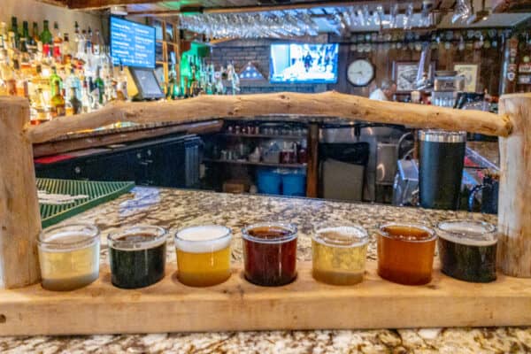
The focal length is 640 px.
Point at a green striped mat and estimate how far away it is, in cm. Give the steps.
Pixel: (77, 189)
Endpoints: (39, 205), (134, 184)
Size in the image = sqrt((134 - 39)^2 + (205 - 184)^2) = 97 px
Real size: about 20.1 cm
Distance = focal length * real size / size in the image = 640 * 20.1 / 97 = 132.6 cm
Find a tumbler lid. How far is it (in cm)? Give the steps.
Pixel: (442, 135)
Endpoints: (419, 134), (465, 137)
Size in the image = sqrt((465 - 419)^2 + (137 - 134)^2) = 46 px
Real size: about 9.1 cm
Distance = focal length * real size / size in the image = 640 * 9.1 / 46 = 126.6 cm
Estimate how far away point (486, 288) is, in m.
0.85
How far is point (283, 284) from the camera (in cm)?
86.4
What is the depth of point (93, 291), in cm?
85.1
